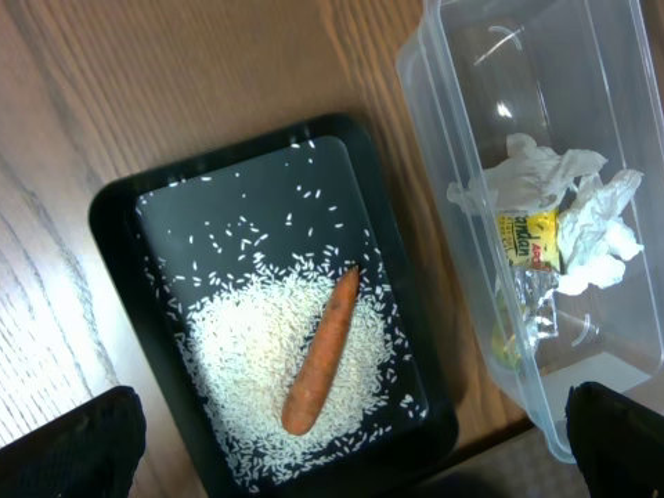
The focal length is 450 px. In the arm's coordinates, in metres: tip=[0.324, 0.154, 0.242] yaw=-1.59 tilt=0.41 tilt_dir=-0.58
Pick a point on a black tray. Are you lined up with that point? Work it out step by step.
Black tray: at (159, 206)
Spot straight below the gripper: (274, 257)
Error right in the picture ~ -0.080 m
Error up in the picture ~ 0.036 m
Picture right, in the arm's axes = (cos(yaw), sin(yaw)) = (cos(-1.59), sin(-1.59)) = (-0.019, -1.000)
Picture up, in the arm's axes = (-sin(yaw), cos(yaw)) = (1.000, -0.019)
Move = error right * picture right + error up * picture up = -0.080 * (-0.019, -1.000) + 0.036 * (1.000, -0.019) = (0.038, 0.079) m
New position = tip + move = (0.324, 0.154) + (0.038, 0.079) = (0.362, 0.233) m
Length of the move = sqrt(0.038**2 + 0.079**2) = 0.088 m
Lined up (within 0.02 m)? 0.088 >= 0.02, so no
